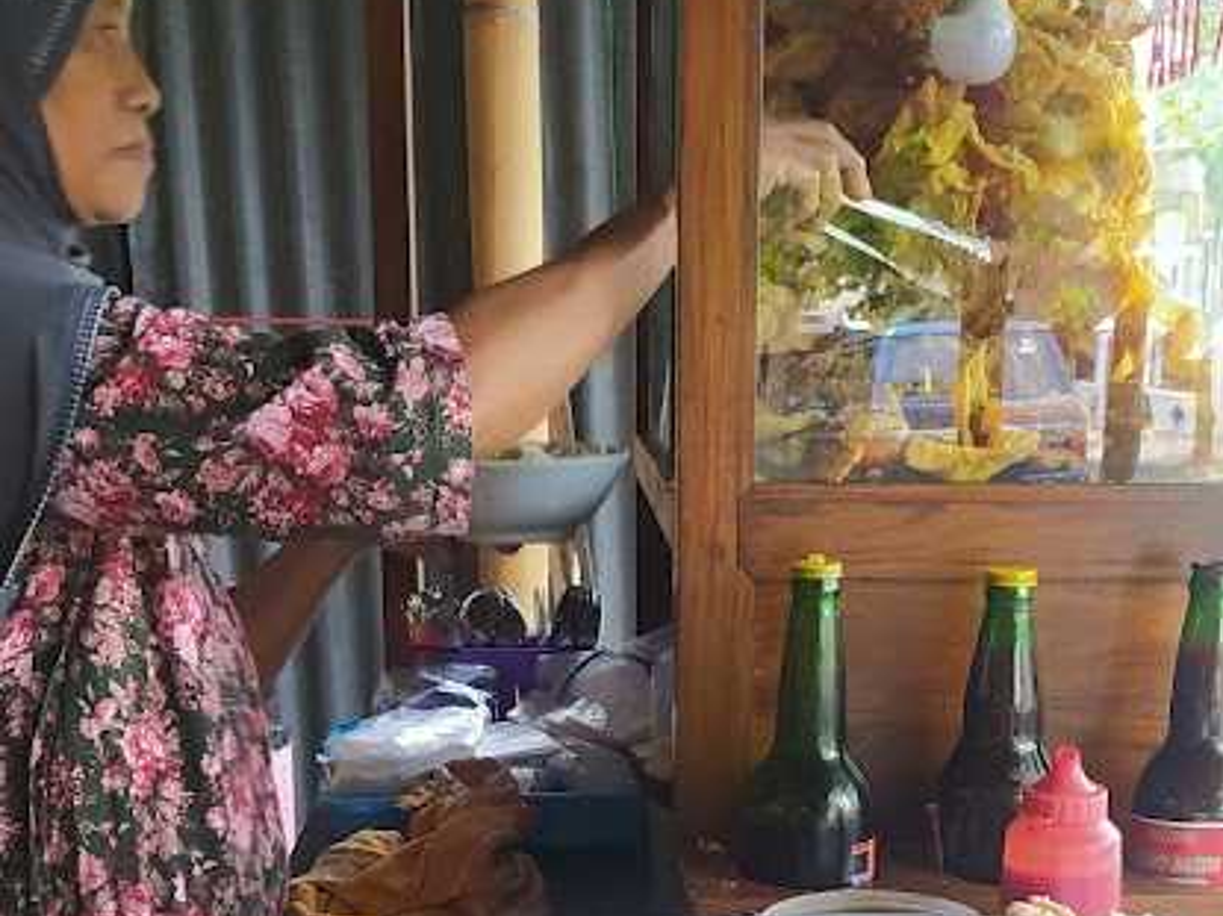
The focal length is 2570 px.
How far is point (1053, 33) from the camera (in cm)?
216.9
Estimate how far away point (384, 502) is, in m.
2.222
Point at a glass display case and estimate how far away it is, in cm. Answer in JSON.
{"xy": [1032, 157], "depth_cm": 219.1}
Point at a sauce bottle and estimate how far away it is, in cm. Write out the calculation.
Pixel: (808, 758)
Edges: (803, 890), (817, 558)
Size in the image = √((817 - 803)² + (890 - 558)²) = 332 px
Physical size ≈ 28.4 cm
Depth = focal length × physical size / size in the image = 2570 × 28.4 / 332 = 219.8 cm
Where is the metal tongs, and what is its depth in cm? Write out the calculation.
Pixel: (909, 225)
Edges: (823, 225), (985, 260)
Size in the image = √((985 - 823)² + (260 - 225)²) = 166 px
Physical size ≈ 14.2 cm
Depth = focal length × physical size / size in the image = 2570 × 14.2 / 166 = 219.8 cm
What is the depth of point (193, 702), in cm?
239.2
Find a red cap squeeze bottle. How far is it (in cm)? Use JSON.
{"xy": [1065, 843], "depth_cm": 183.1}
